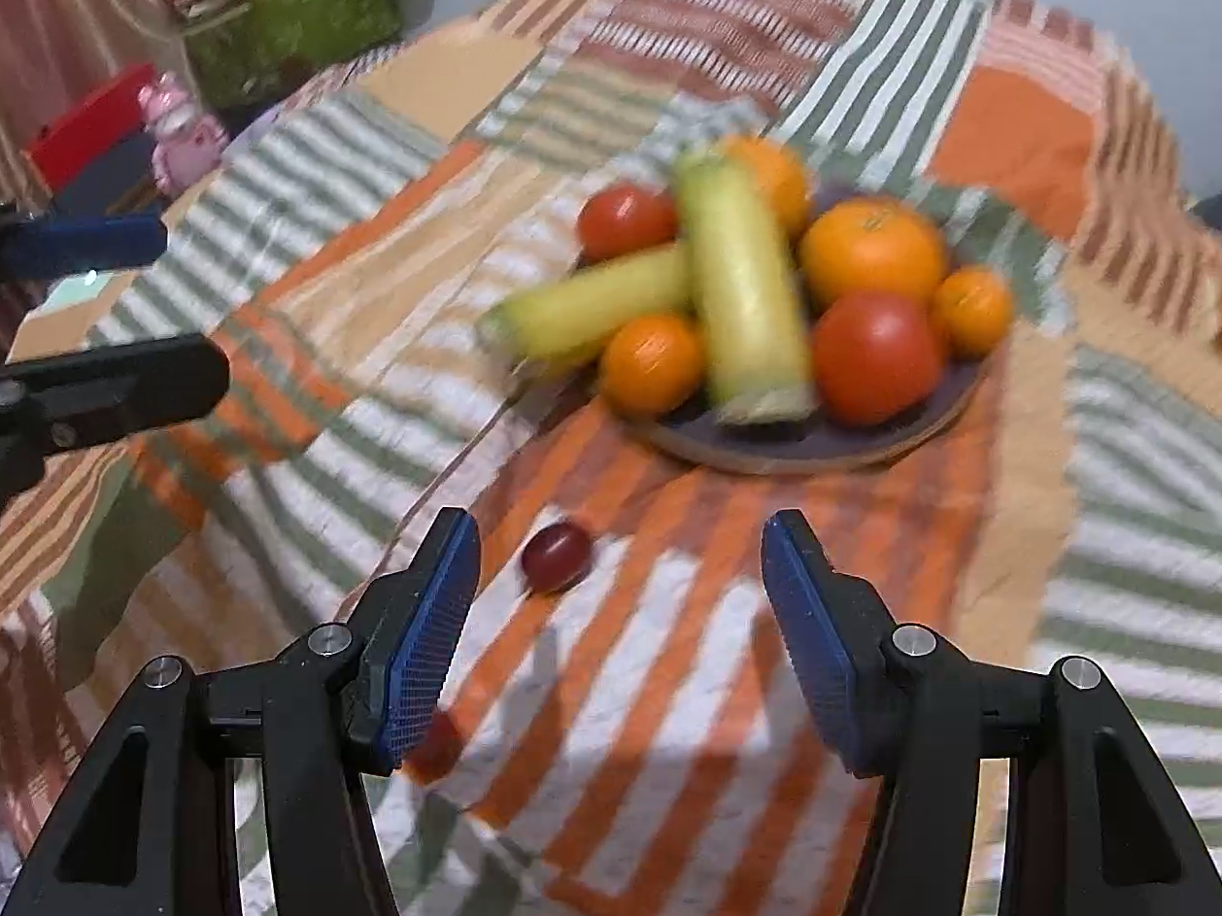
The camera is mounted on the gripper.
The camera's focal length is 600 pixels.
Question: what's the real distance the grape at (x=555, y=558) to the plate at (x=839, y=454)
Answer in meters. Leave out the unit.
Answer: 0.102

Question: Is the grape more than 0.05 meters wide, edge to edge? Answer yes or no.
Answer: No.

